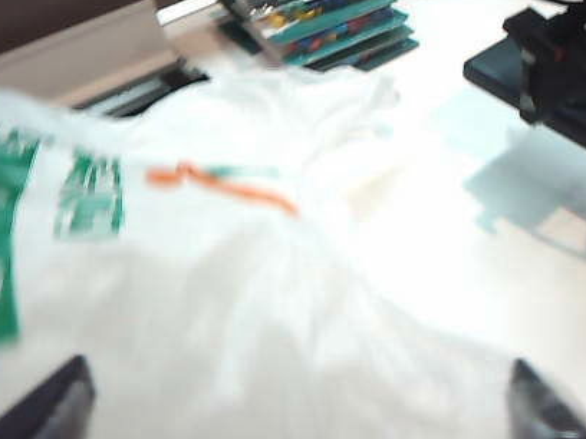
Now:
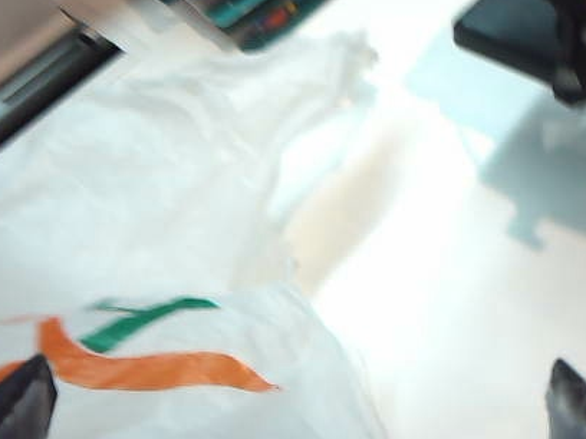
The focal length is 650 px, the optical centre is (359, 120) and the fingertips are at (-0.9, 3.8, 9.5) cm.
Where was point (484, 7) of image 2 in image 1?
[486, 56]
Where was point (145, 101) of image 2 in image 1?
[235, 92]
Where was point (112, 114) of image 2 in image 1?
[209, 99]
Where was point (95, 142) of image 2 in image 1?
[194, 116]
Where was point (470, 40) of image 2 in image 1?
[473, 76]
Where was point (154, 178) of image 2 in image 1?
[232, 143]
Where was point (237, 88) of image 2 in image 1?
[303, 90]
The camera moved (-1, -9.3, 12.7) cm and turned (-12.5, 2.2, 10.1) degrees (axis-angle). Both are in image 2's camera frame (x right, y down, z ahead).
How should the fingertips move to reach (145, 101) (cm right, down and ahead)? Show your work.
In image 1: (235, 92)
Lens distortion: small
Without the rotation = (235, 92) rotated by (12.5, -2.2, -10.1) degrees = (189, -28)
Disparity in y = -28 − 101 = -129 px
Pixels from centre = -28 − 120 = -148 px
Depth = (focal length × move down − pixels from centre × move ahead) / disparity = (650 × (-9.3) − (-148) × 12.7) / (-129) = (-6045 − (-1879.6)) / (-129) = -4165.4 / (-129) = 32.3 cm
Right of the camera = (x − centre x) × depth / focal length = (145 − 359) × 32.3 / 650 = -10.6 cm
Down from the camera = (y − centre y) × depth / focal length = (101 − 120) × 32.3 / 650 = -0.9 cm
From the fingertips = (right, down, depth) − fingertips = (-10.6, -0.9, 32.3) − (-0.9, 3.8, 9.5) = (-9.7, -4.7, 22.8) cm
Would the fingertips close on that exact spot? no
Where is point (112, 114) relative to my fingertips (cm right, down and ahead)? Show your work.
In image 1: (209, 99)
Lens distortion: small
Without the rotation = (209, 99) rotated by (12.5, -2.2, -10.1) degrees = (164, -16)
Disparity in y = -16 − 114 = -130 px
Pixels from centre = -16 − 120 = -136 px
Depth = (focal length × move down − pixels from centre × move ahead) / disparity = (650 × (-9.3) − (-136) × 12.7) / (-130) = (-6045 − (-1727.2)) / (-130) = -4317.8 / (-130) = 33.2 cm
Right of the camera = (x − centre x) × depth / focal length = (112 − 359) × 33.2 / 650 = -12.6 cm
Down from the camera = (y − centre y) × depth / focal length = (114 − 120) × 33.2 / 650 = -0.3 cm
From the fingertips = (right, down, depth) − fingertips = (-12.6, -0.3, 33.2) − (-0.9, 3.8, 9.5) = (-11.7, -4.1, 23.7) cm
Would the fingertips close on that exact spot? no
